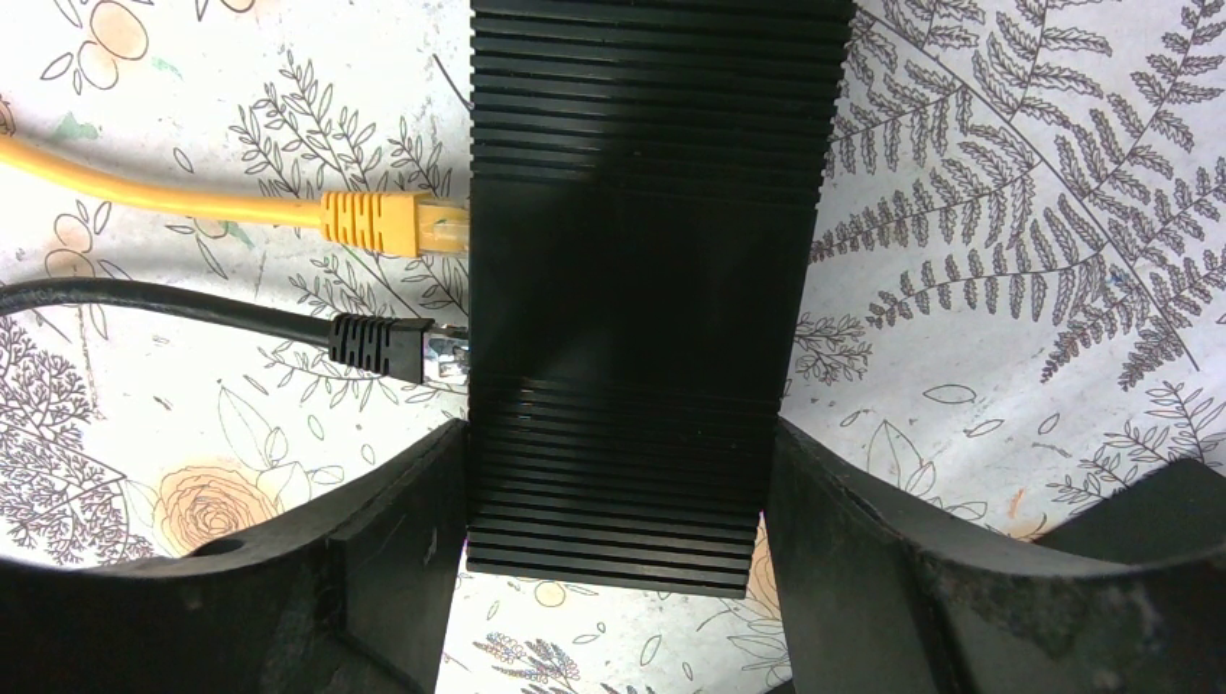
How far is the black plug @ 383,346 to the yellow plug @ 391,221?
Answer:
2.7 centimetres
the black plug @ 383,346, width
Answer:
1.3 centimetres
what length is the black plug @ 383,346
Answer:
2.2 centimetres
